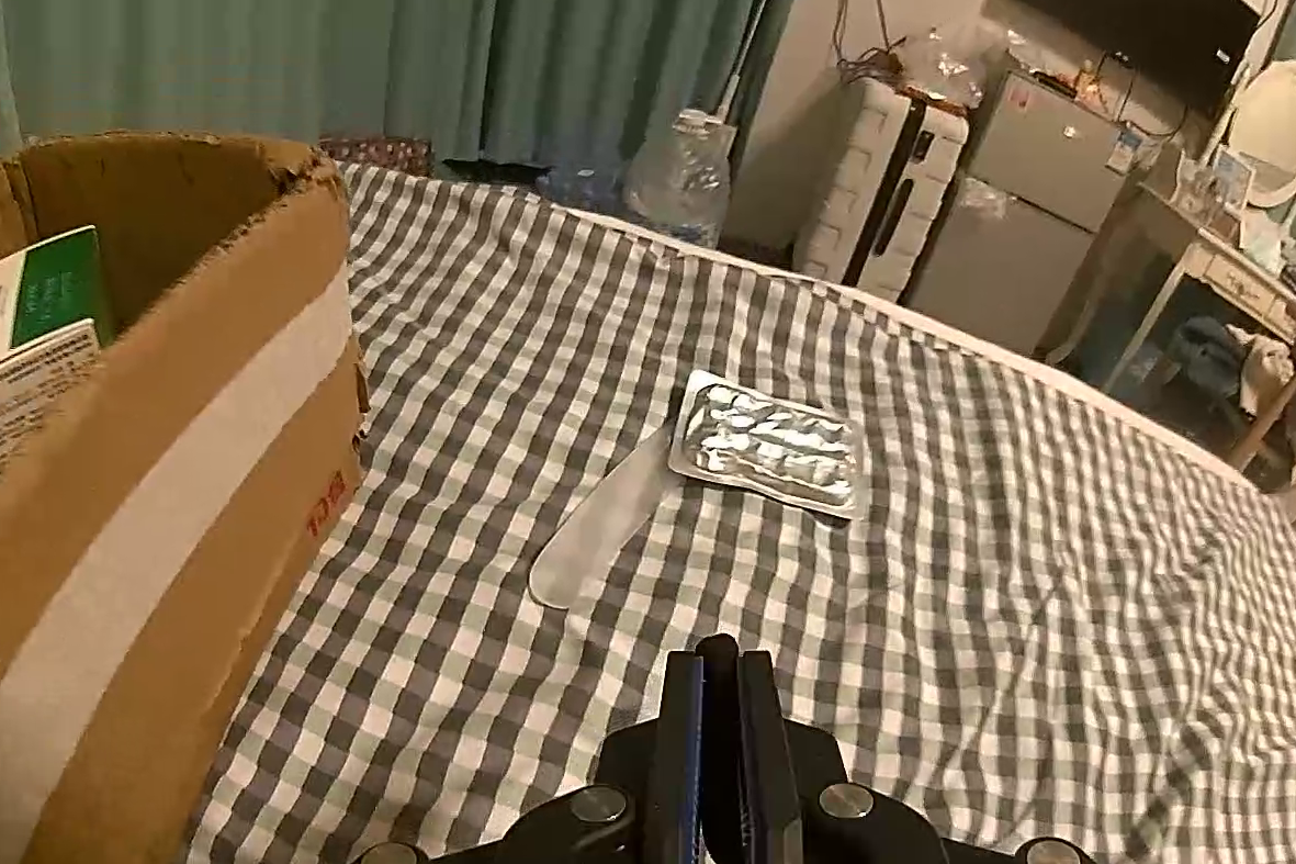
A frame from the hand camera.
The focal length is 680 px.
[request] Would the cardboard box at [175, 588] be cut away before the middle if you cropped the photo bit by bit from its right side?
(a) yes
(b) no
[reply] b
[request] In a vertically flipped version of this photo, is the grey-and-white checked cover at [1065, 628] on the left or right?
(a) right
(b) left
[reply] a
